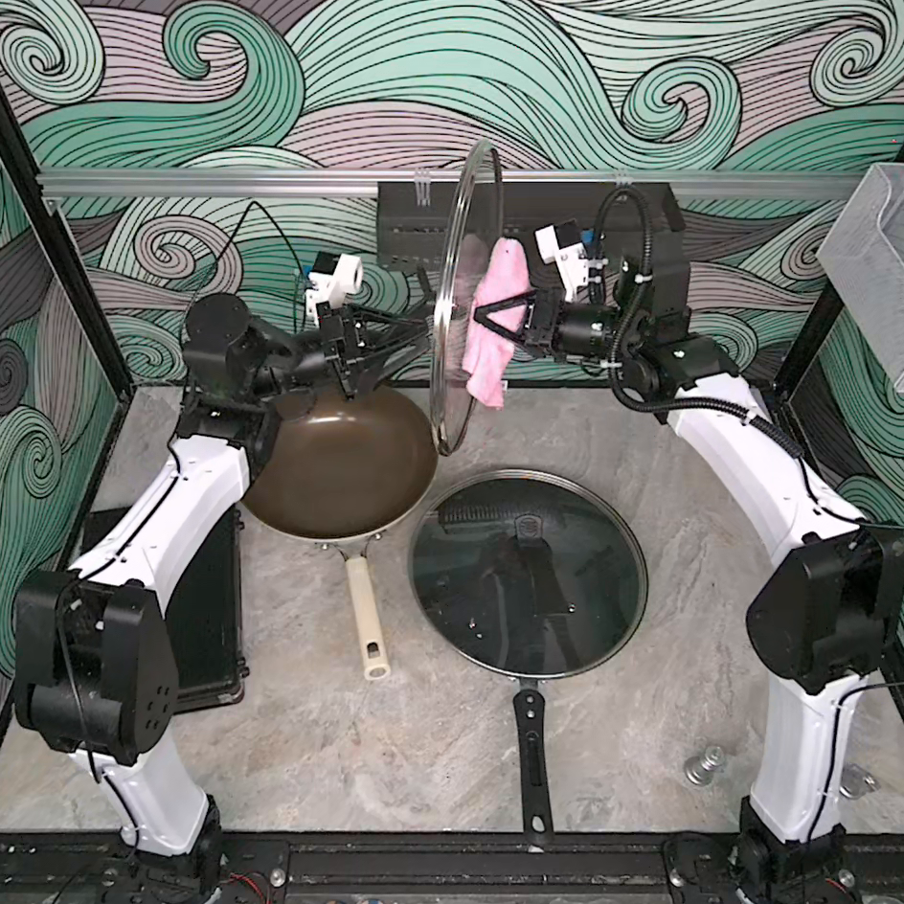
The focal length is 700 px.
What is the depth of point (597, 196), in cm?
96.7
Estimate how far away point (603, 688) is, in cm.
89.0
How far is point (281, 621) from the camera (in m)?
0.953
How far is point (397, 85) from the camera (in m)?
0.888
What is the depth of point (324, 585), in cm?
98.8
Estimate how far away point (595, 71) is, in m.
0.876
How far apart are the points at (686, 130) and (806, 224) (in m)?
0.263
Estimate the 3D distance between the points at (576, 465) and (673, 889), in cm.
57.8
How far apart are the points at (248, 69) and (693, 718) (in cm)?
98.3
